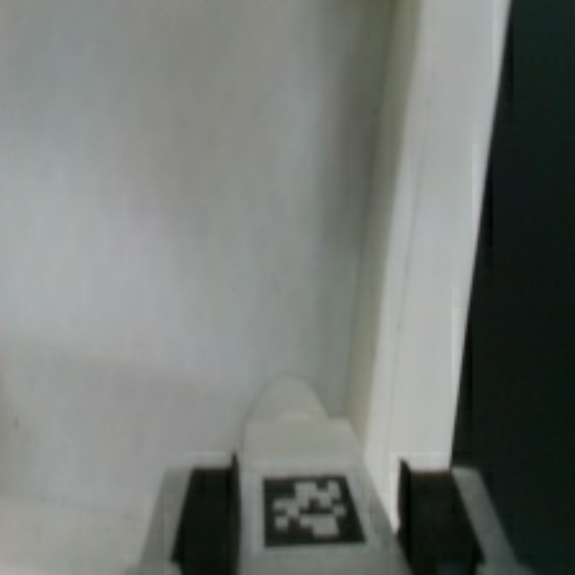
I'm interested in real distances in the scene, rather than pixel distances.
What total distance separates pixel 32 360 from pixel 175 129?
64mm

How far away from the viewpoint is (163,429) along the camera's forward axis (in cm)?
14.1

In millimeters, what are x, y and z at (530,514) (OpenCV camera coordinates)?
(94, 51, 160)

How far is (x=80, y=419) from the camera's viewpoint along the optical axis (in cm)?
13.8

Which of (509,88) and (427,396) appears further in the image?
(509,88)

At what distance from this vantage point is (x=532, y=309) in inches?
6.15

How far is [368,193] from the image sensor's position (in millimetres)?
146

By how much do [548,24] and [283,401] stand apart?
126 millimetres

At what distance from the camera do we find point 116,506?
14.1 cm

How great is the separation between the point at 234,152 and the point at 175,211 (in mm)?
23

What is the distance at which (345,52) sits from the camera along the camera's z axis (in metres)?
0.142

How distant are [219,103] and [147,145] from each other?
2.5 centimetres

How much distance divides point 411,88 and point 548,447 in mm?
103

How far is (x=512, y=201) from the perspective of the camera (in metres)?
0.153

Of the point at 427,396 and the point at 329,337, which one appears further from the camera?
the point at 329,337

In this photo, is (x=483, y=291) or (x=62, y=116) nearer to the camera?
(x=62, y=116)

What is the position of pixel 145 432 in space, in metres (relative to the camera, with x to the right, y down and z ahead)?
(-0.051, 0.029, 0.141)

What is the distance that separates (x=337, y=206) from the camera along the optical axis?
14.5cm

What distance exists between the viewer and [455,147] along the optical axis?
121mm

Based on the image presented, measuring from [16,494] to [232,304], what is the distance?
80 millimetres

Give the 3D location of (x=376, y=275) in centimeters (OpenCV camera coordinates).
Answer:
(2.7, -0.1, 12.9)
